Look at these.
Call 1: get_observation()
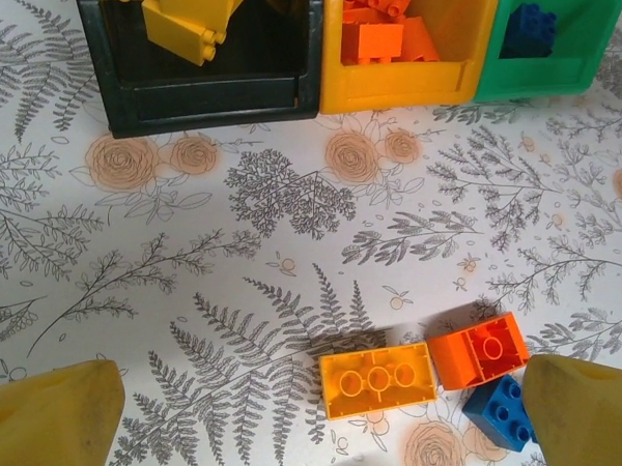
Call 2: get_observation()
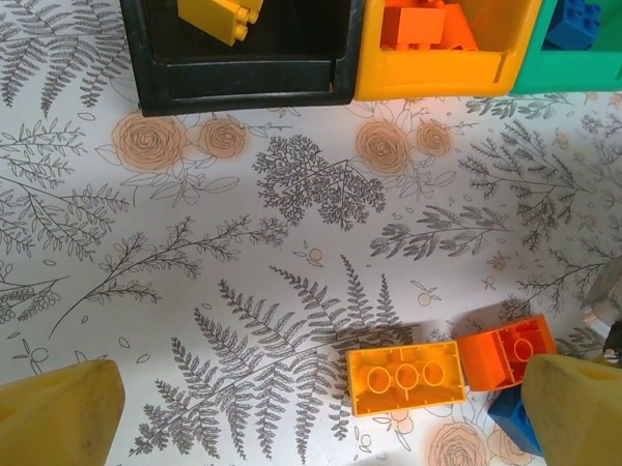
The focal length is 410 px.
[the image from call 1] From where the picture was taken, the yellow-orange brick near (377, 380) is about 0.223 m away.
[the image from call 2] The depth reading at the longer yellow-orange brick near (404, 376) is 0.218 m.
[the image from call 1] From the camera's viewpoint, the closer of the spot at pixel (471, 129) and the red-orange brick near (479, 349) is the red-orange brick near (479, 349).
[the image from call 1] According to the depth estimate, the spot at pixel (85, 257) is 0.219 m from the camera.
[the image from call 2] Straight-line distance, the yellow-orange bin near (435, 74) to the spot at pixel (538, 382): 0.211 m.
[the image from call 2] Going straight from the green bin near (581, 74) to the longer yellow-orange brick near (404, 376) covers 0.255 m.
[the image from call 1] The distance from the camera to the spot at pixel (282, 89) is 0.235 m.
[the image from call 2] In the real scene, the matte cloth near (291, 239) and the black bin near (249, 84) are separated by 0.090 m, point to point.
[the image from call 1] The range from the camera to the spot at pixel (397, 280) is 0.263 m.
